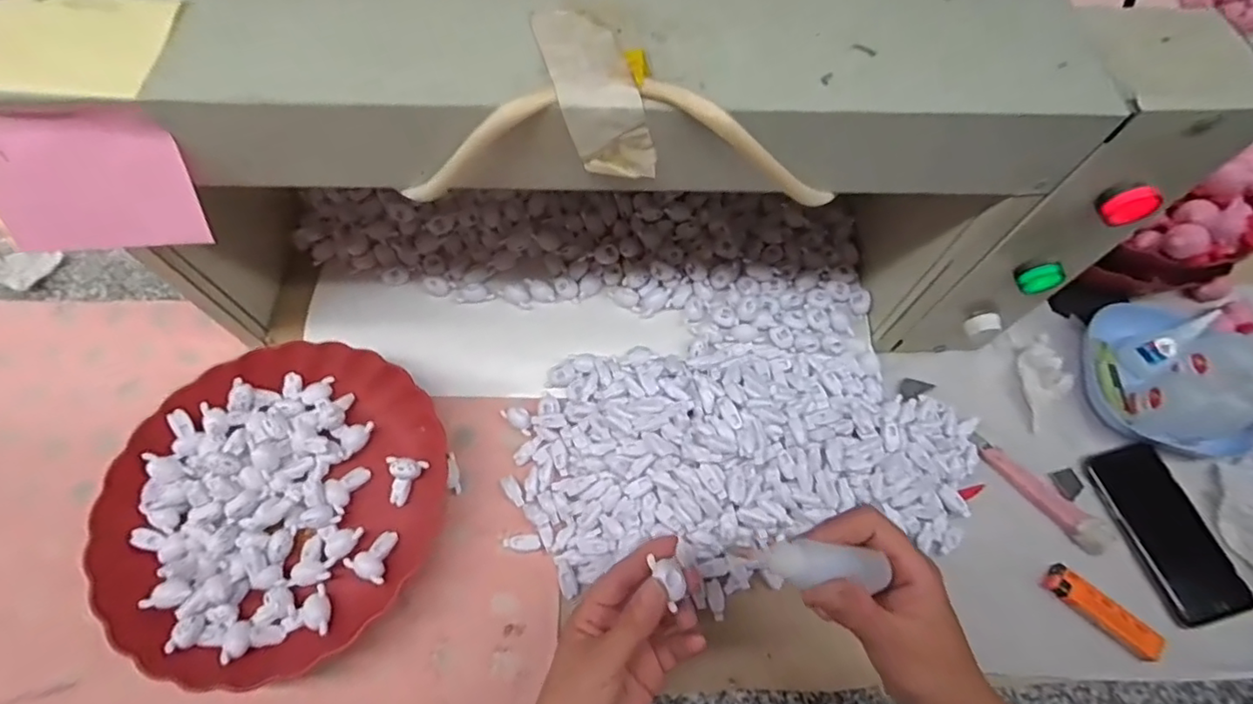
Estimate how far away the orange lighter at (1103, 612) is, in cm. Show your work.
Edges: (1047, 570), (1161, 655)
Physical size across the view ≈ 10.9 cm
Size in pixels = sqrt((1161 - 1047)^2 + (655 - 570)^2) = 142 px
Focal length ≈ 570 px
Distance from the camera = focal length * physical size / size in pixels = 570 * 10.9 / 142 = 43.8 cm
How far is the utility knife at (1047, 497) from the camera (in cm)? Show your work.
Edges: (970, 438), (1107, 547)
Physical size across the view ≈ 14.5 cm
Size in pixels = sqrt((1107 - 970)^2 + (547 - 438)^2) = 175 px
Distance from the camera = focal length * physical size / size in pixels = 570 * 14.5 / 175 = 47.2 cm
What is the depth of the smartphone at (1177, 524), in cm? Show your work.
Edges: (1107, 450), (1223, 619)
Physical size across the view ≈ 16.7 cm
Size in pixels = sqrt((1223 - 1107)^2 + (619 - 450)^2) = 205 px
Distance from the camera = focal length * physical size / size in pixels = 570 * 16.7 / 205 = 46.4 cm
